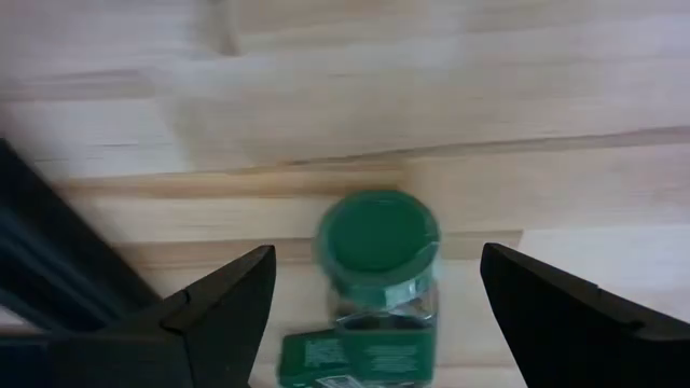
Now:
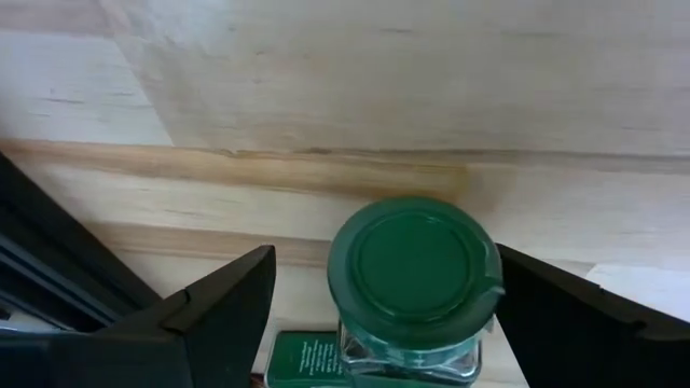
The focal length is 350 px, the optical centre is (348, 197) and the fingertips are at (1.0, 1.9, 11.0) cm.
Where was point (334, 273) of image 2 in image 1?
[321, 250]
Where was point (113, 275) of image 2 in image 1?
[137, 292]
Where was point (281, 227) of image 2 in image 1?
[273, 230]
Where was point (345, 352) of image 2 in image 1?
[335, 314]
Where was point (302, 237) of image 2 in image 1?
[290, 237]
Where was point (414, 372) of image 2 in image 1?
[387, 316]
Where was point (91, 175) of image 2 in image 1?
[124, 202]
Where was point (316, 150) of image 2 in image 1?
[297, 162]
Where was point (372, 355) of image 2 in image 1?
[354, 309]
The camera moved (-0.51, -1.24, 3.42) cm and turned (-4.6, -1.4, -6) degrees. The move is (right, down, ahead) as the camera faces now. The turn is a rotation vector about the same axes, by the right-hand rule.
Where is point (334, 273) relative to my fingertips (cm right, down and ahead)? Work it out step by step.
Same point in image 1: (321, 250)
Lens distortion: small
With the camera's turn undone = (321, 250) rotated by (4.6, 1.4, 6) degrees = (326, 219)
Parallax in y = 219 − 273 = -54 px
Pixels from centre = 219 − 197 = 22 px
Depth = (focal length × move down − pixels from centre × move ahead) / parallax = (350 × (-1.24) − 22 × 3.42) / (-54) = (-434 − 75.24) / (-54) = -509.24 / (-54) = 9.4 cm
Right of the camera = (x − centre x) × depth / focal length = (334 − 348) × 9.4 / 350 = -0.4 cm
Down from the camera = (y − centre y) × depth / focal length = (273 − 197) × 9.4 / 350 = 2.0 cm
Offset = (right, down, depth) − fingertips = (-0.4, 2.0, 9.4) − (1.0, 1.9, 11.0) = (-1.4, 0.1, -1.6) cm
Would closing now pinch that exact spot? yes
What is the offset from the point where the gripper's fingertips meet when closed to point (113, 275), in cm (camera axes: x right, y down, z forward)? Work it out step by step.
Same point in image 1: (137, 292)
Lens distortion: small
With the camera's turn undone = (137, 292) rotated by (4.6, 1.4, 6) degrees = (145, 240)
Parallax in y = 240 − 275 = -35 px
Pixels from centre = 240 − 197 = 43 px
Depth = (focal length × move down − pixels from centre × move ahead) / parallax = (350 × (-1.24) − 43 × 3.42) / (-35) = (-434 − 147.06) / (-35) = -581.06 / (-35) = 16.6 cm
Right of the camera ≈ -11.3 cm
Down from the camera ≈ 3.7 cm
Offset = (right, down, depth) − fingertips = (-11.3, 3.7, 16.6) − (1.0, 1.9, 11.0) = (-12.3, 1.8, 5.6) cm
Would closing now pinch that exact spot? no
